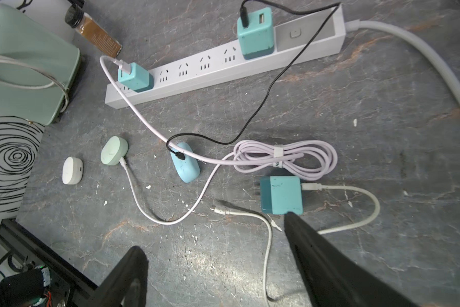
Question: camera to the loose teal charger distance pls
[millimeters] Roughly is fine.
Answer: Estimated at 210 millimetres.

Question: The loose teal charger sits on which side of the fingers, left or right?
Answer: Should be right.

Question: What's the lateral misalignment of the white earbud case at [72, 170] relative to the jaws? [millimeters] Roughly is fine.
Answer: Around 323 millimetres left.

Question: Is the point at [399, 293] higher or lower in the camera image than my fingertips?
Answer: In the camera image, the point at [399, 293] appears lower than the fingertips.

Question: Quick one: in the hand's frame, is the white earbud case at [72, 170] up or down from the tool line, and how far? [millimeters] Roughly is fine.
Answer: Move 120 millimetres down.

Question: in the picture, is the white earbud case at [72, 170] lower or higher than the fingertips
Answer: The white earbud case at [72, 170] is higher in the picture.

